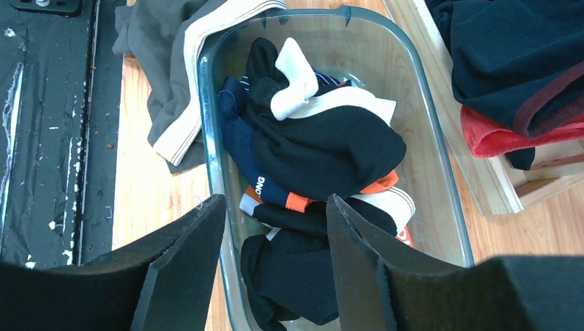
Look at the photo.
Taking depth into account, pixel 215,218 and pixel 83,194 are 0.286m apart.
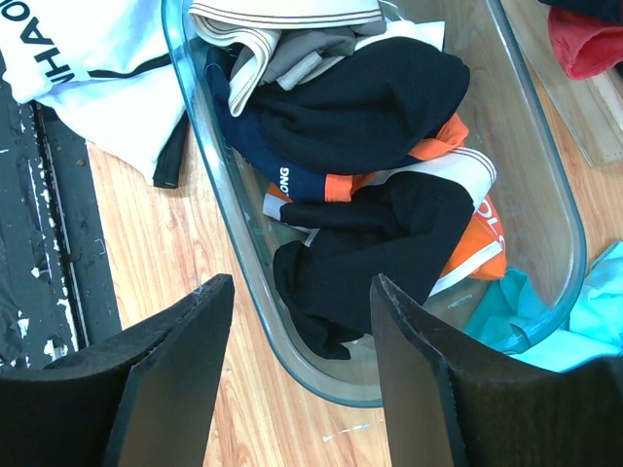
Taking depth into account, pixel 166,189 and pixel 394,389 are 0.305m apart.
